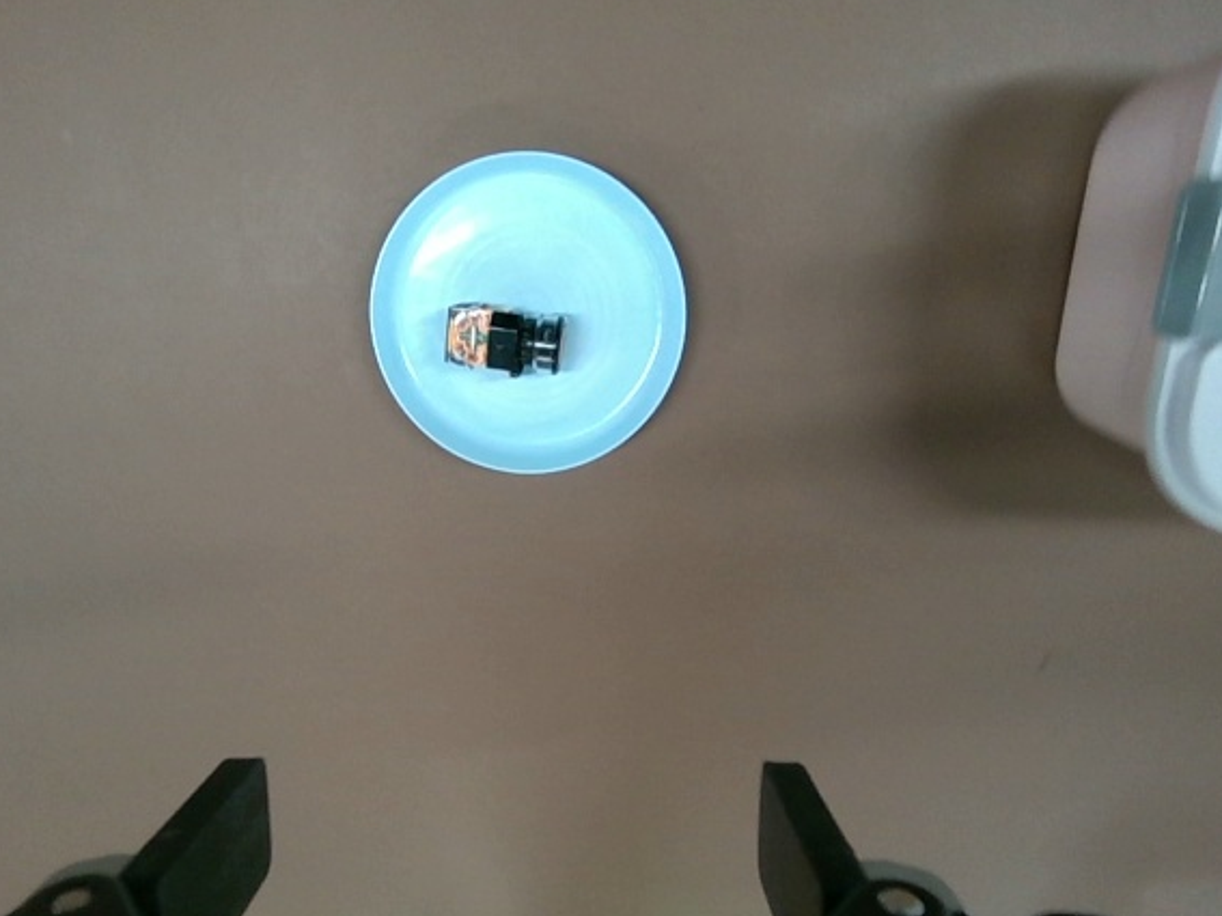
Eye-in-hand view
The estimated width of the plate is 7.3 in.
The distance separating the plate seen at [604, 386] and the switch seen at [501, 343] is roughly 2.8 in.
